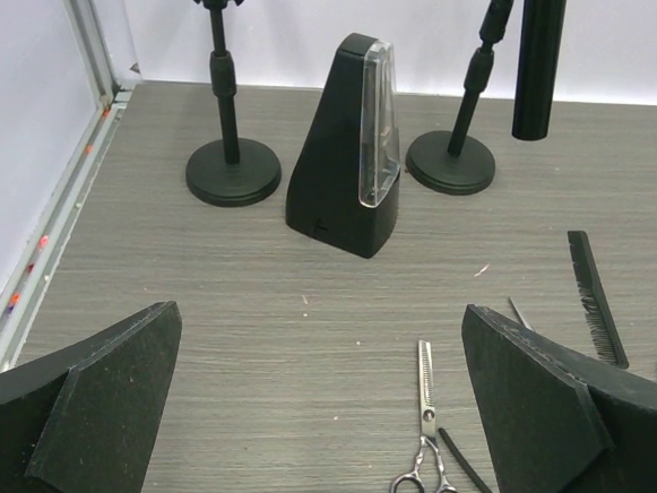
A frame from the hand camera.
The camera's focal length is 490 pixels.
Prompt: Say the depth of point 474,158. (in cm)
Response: 60.1 cm.

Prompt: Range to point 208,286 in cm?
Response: 47.0 cm.

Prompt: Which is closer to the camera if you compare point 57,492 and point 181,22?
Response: Point 57,492.

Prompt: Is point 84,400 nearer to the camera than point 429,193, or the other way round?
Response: Point 84,400.

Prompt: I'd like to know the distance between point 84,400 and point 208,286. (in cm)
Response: 38.6 cm.

